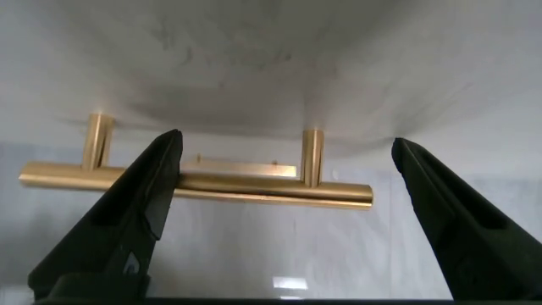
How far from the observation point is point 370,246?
0.51 m

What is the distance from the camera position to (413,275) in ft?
1.63

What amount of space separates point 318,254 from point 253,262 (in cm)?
11.9

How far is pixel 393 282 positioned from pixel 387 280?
0.038ft

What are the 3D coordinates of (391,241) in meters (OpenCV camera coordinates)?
(0.222, 0.162, 0.508)

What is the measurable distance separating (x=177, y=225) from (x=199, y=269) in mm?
89

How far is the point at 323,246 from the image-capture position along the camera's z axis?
1.654 ft

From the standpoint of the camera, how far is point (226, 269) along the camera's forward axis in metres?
0.50

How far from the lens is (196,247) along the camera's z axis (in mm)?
503

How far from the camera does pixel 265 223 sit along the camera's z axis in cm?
51.1

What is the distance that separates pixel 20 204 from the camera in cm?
50.7

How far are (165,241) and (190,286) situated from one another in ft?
0.31

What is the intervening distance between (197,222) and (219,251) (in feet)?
0.22

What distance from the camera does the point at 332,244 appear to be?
50.5 cm

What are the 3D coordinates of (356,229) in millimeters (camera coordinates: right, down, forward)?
(157, 141, 511)

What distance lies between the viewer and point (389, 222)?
51.5 cm

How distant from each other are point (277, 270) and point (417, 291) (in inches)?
10.10

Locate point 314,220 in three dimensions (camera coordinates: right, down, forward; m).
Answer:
(0.081, 0.126, 0.513)
